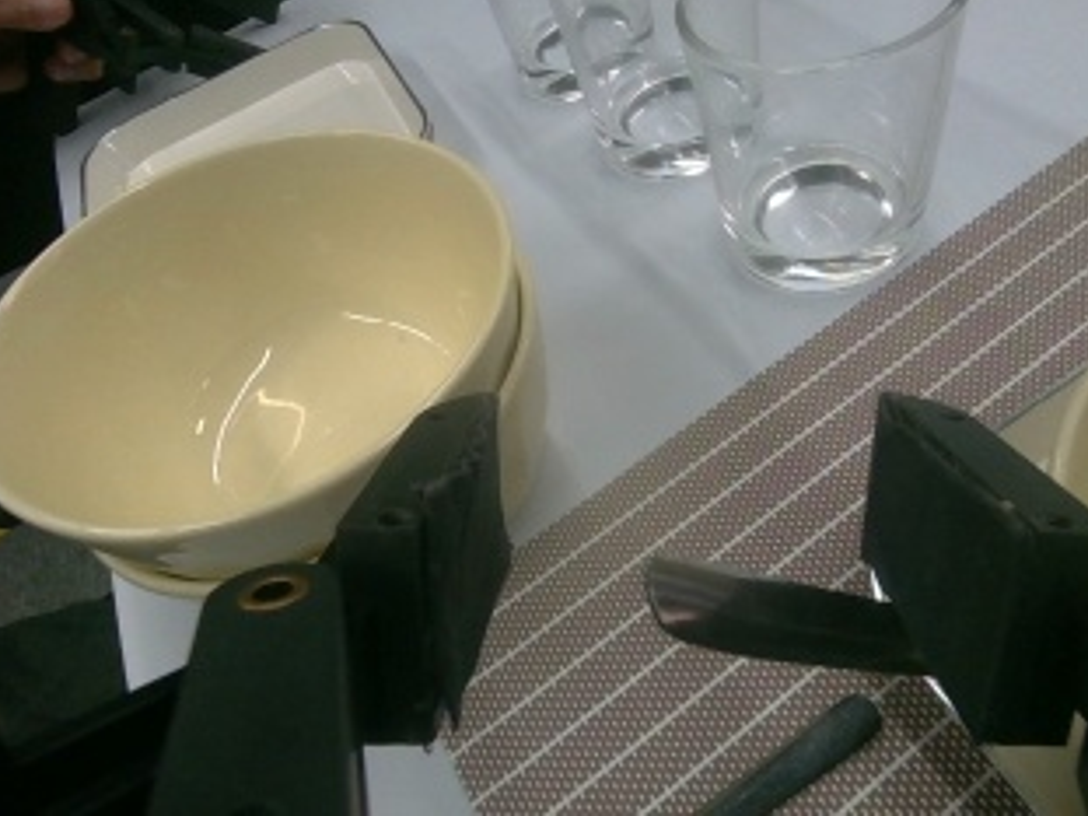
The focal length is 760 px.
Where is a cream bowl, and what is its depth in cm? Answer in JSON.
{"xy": [232, 334], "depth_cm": 22.0}
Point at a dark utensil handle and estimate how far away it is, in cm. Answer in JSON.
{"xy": [848, 723], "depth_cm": 17.0}
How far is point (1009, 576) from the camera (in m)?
0.071
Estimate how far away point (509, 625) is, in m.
0.205
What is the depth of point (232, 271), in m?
0.216
